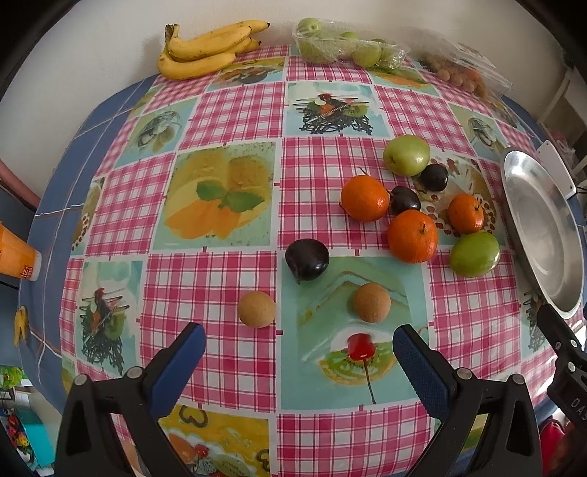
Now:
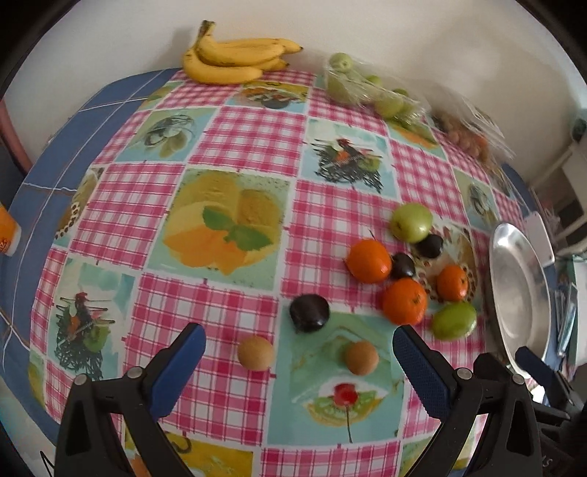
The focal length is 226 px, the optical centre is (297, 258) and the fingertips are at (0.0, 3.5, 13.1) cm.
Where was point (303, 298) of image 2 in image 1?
[296, 243]
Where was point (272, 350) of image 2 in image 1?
[275, 305]
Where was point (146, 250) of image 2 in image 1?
[150, 235]
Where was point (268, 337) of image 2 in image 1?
[270, 292]
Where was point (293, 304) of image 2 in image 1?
[287, 252]
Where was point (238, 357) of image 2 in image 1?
[242, 318]
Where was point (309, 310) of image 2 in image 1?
[304, 255]
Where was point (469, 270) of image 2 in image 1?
[484, 201]
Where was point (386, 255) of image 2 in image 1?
[382, 189]
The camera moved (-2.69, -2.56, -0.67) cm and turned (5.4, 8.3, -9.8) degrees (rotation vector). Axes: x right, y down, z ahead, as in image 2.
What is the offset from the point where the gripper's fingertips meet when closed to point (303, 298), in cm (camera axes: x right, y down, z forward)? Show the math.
In image 1: (296, 243)
Lens distortion: small
Without the rotation = (296, 243) rotated by (-5.4, -8.3, 9.8) degrees = (264, 261)
Parallax in x = 264 - 303 = -39 px
Pixels from centre = 264 - 297 = -33 px
Depth = (focal length × move right - pixels from centre × move ahead) / parallax = (226 × (-2.69) - (-33) × (-0.67)) / (-39) = (-607.94 - 22.11) / (-39) = -630.05 / (-39) = 16.2 cm
Right of the camera = (x - centre x) × depth / focal length = (303 - 297) × 16.2 / 226 = 0.4 cm
Down from the camera = (y - centre y) × depth / focal length = (298 - 258) × 16.2 / 226 = 2.9 cm
From the fingertips = (right, down, depth) - fingertips = (0.4, 2.9, 16.2) - (0.0, 3.5, 13.1) = (0.4, -0.6, 3.1) cm
Between the fingers? no
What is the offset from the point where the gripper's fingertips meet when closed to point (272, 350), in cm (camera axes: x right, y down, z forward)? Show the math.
In image 1: (275, 305)
Lens distortion: small
Without the rotation = (275, 305) rotated by (-5.4, -8.3, 9.8) degrees = (230, 322)
Parallax in x = 230 - 272 = -42 px
Pixels from centre = 230 - 297 = -67 px
Depth = (focal length × move right - pixels from centre × move ahead) / parallax = (226 × (-2.69) - (-67) × (-0.67)) / (-42) = (-607.94 - 44.89) / (-42) = -652.83 / (-42) = 15.5 cm
Right of the camera ≈ -1.8 cm
Down from the camera ≈ 6.7 cm
From the fingertips = (right, down, depth) - fingertips = (-1.8, 6.7, 15.5) - (0.0, 3.5, 13.1) = (-1.8, 3.2, 2.4) cm
Between the fingers? no
